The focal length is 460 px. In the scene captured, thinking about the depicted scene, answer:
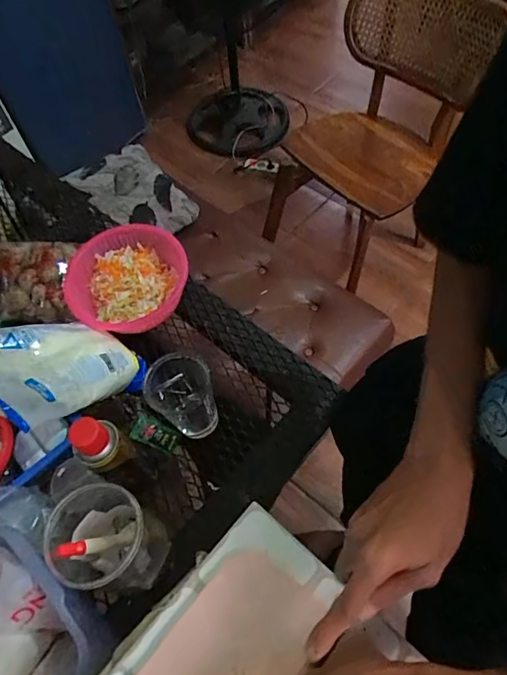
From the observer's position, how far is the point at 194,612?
382 millimetres

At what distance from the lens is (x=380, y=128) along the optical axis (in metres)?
1.46

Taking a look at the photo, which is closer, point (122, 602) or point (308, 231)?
point (122, 602)

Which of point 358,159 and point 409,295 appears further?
point 409,295

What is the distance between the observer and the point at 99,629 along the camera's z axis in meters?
0.51

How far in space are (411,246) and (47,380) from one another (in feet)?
4.77

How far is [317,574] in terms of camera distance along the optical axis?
39.3cm

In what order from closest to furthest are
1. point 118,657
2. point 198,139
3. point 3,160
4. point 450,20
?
point 118,657 → point 3,160 → point 450,20 → point 198,139

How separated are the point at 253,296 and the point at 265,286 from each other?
0.04m

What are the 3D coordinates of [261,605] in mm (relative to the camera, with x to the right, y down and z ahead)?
(7, 226, 384)

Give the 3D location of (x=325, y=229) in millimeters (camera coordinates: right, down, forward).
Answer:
(293, -435, 1841)

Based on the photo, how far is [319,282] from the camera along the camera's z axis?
3.940ft

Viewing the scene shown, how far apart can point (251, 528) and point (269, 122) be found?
2.03 metres

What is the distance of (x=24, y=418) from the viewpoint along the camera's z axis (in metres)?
0.50

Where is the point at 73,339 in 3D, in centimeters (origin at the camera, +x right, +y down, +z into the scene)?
(-24.8, 0.3, 62.6)

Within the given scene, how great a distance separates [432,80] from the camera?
1225 millimetres

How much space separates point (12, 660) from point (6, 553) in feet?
0.30

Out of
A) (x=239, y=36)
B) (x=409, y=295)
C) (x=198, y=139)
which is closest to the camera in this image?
(x=409, y=295)

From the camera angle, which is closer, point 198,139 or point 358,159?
point 358,159

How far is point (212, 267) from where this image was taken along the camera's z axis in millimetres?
1222

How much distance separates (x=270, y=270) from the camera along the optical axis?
1270 mm

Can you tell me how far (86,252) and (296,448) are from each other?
450 mm

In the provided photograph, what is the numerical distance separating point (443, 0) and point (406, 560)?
137.7cm
